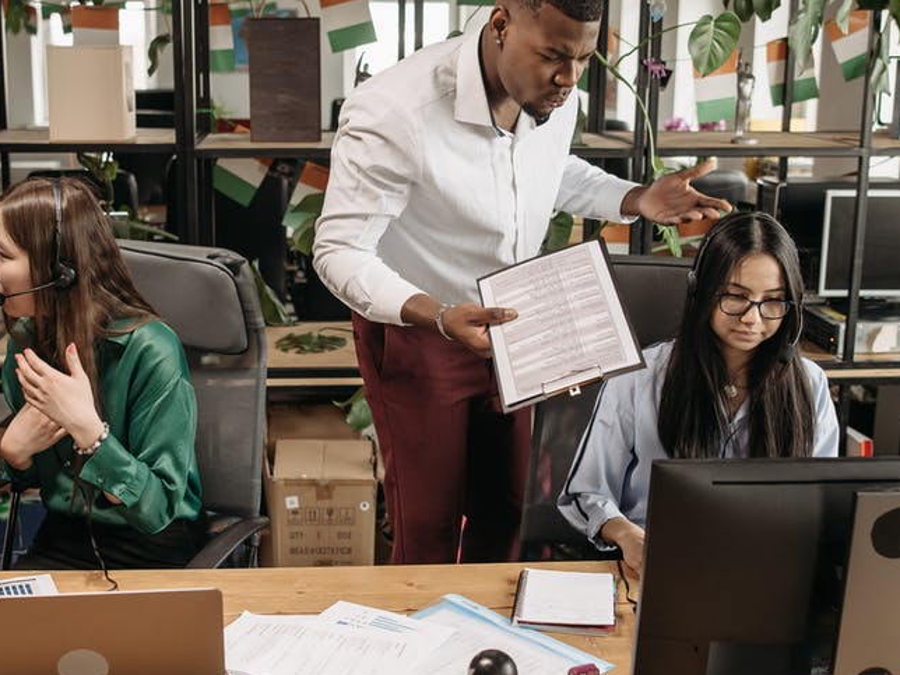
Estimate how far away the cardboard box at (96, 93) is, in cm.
298.0
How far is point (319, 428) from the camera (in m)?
3.387
